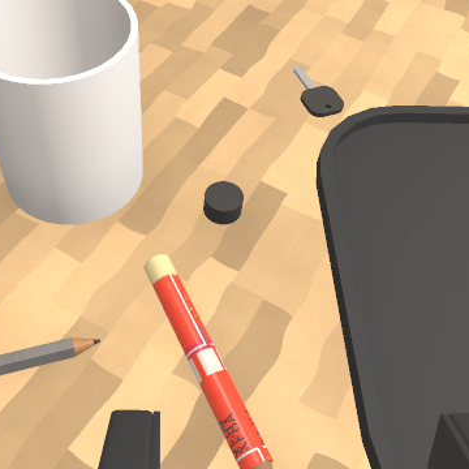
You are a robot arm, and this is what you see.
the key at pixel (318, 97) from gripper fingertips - 29.1 centimeters
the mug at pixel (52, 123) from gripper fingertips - 17.9 centimeters
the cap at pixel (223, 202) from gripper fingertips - 20.0 centimeters
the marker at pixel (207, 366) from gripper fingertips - 13.9 centimeters
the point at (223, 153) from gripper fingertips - 24.5 centimeters
